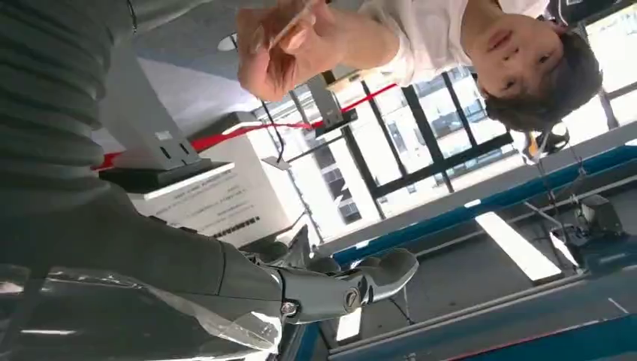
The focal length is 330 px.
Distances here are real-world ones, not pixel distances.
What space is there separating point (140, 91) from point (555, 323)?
7.605 ft

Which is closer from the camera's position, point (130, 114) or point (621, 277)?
point (130, 114)

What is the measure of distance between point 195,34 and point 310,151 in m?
2.828

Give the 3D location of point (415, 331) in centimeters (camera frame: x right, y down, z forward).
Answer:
(60.8, 94.1, 204.7)

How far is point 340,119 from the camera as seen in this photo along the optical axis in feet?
11.077

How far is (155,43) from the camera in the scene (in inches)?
85.05

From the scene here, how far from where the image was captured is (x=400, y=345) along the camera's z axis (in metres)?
2.067

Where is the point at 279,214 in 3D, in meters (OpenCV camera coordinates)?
(-0.584, 0.468, 4.774)

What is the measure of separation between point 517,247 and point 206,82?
3.192m

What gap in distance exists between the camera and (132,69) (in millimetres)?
1112

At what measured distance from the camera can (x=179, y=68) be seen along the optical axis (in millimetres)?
2670

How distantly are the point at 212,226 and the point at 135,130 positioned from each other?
4048 mm

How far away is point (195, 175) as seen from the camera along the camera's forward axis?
1088 mm

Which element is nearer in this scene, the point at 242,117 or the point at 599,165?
the point at 599,165

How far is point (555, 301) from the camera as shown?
5.864 ft

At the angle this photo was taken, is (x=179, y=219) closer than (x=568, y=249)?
No

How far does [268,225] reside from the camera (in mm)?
4822
